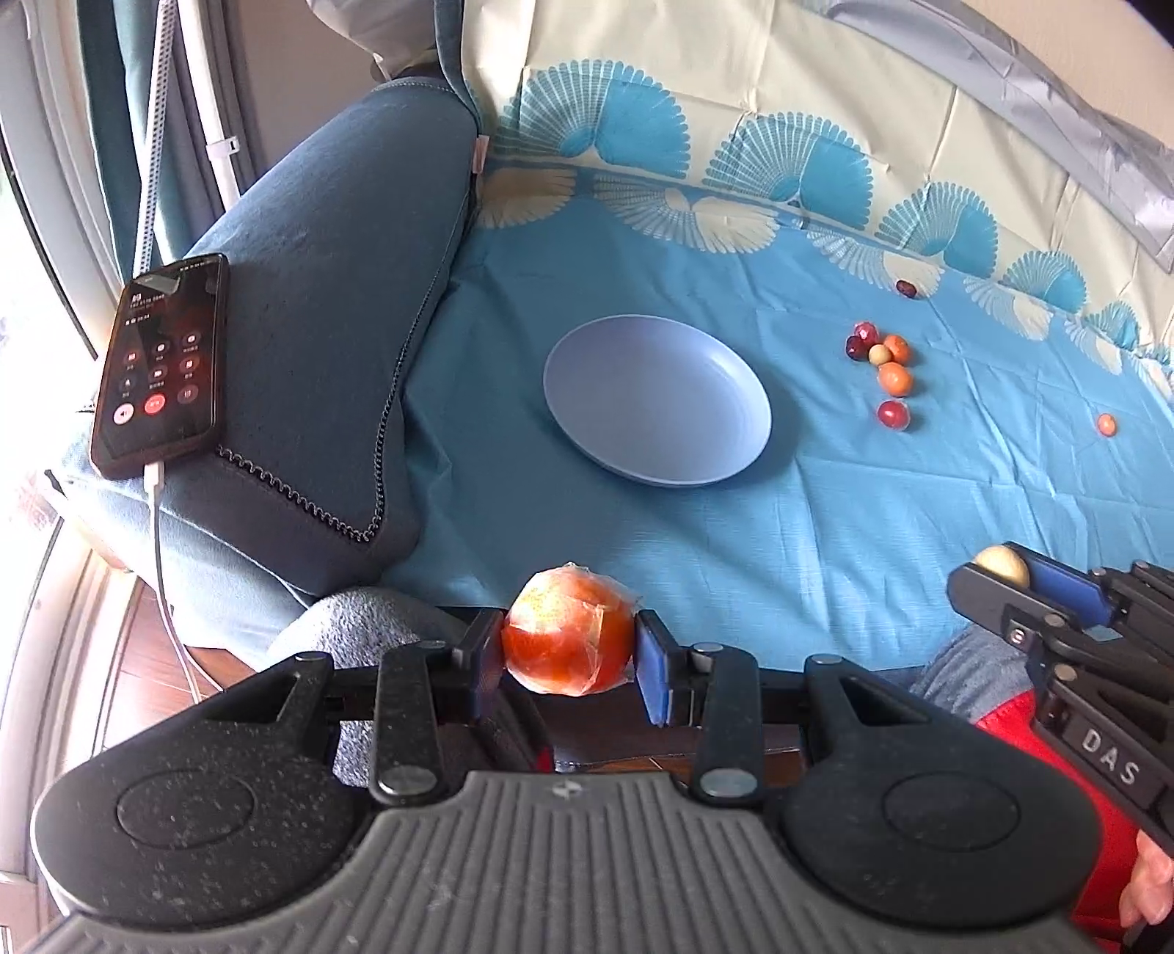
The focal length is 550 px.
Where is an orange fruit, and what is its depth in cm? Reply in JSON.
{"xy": [569, 637], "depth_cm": 13.4}
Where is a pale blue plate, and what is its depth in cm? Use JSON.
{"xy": [650, 395], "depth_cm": 47.9}
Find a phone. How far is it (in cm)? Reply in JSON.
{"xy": [165, 356], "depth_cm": 23.2}
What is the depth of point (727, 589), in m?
0.380
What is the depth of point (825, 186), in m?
0.663
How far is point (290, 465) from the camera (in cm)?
26.2
